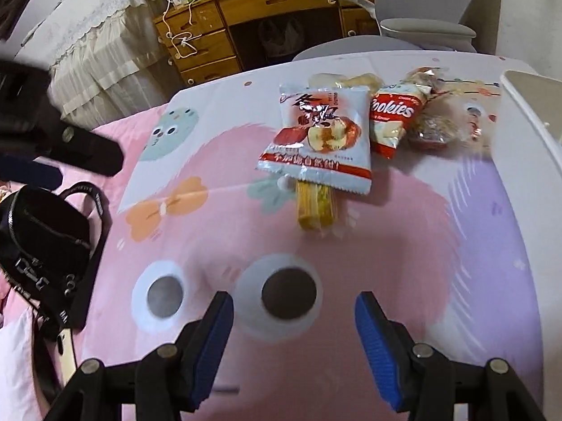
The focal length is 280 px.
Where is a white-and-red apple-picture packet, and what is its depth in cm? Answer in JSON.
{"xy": [319, 138], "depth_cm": 21.5}
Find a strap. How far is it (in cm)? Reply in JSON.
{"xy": [99, 207], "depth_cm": 51.8}
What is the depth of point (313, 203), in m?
0.213
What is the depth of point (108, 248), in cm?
26.8
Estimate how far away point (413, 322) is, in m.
0.165
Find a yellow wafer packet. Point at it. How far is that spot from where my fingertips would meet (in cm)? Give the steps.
Where the fingertips would meet: pixel (296, 302), depth ≈ 12.9 cm
Yellow wafer packet: pixel (316, 206), depth ≈ 21.1 cm
Ahead = object depth - fingertip depth = 21.1 - 12.9 = 8.2 cm
Right of the fingertips ≈ 1.5 cm
Down from the fingertips ≈ -5.2 cm
Total distance = sqrt(ahead^2 + right^2 + down^2) = sqrt(8.2^2 + 1.5^2 + (-5.2)^2) = 9.8 cm
